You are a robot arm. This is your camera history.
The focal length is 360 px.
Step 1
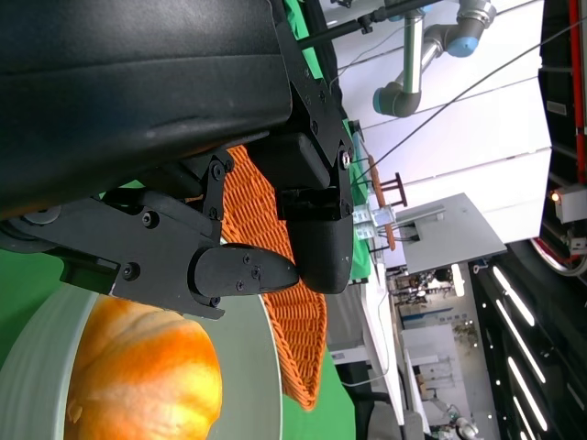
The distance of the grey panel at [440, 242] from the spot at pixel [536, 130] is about 1.04 m.
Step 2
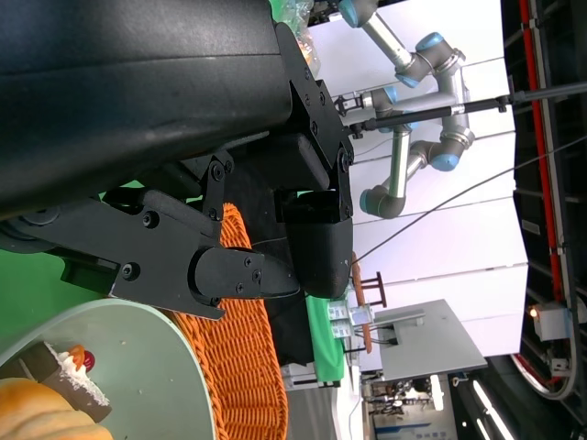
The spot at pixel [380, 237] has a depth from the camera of 2.11 m.
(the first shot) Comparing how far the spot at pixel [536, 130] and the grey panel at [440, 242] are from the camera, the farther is the spot at pixel [536, 130].
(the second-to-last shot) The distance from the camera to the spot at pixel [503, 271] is 5.15 m.
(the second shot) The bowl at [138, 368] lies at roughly 0.25 m from the camera.
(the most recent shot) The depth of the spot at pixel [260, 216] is 0.92 m.
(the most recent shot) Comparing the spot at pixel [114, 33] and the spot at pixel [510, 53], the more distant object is the spot at pixel [510, 53].
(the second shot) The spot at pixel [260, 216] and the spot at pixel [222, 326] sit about 0.50 m from each other.
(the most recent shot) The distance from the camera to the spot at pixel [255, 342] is 0.46 m.
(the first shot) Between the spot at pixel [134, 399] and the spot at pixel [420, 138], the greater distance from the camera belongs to the spot at pixel [420, 138].
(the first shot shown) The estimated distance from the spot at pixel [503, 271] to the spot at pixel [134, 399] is 5.87 m.
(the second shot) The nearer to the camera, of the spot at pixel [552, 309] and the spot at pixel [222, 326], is the spot at pixel [222, 326].
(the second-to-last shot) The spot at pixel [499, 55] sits 1.73 m from the camera.
